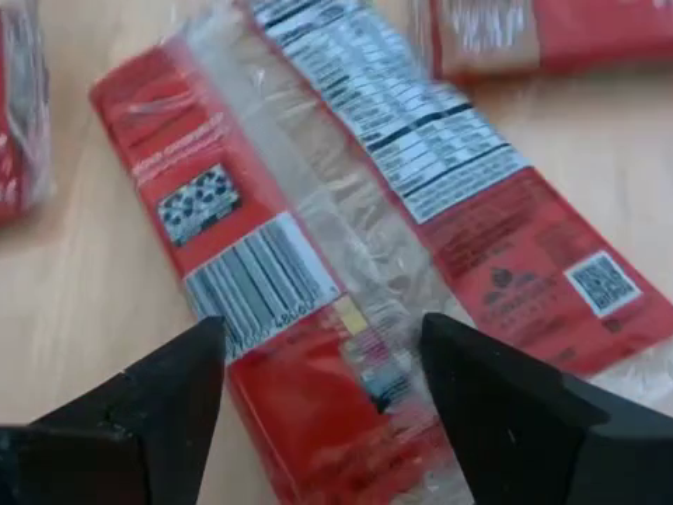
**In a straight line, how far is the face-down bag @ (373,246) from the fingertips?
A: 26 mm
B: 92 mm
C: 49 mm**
A: 26 mm

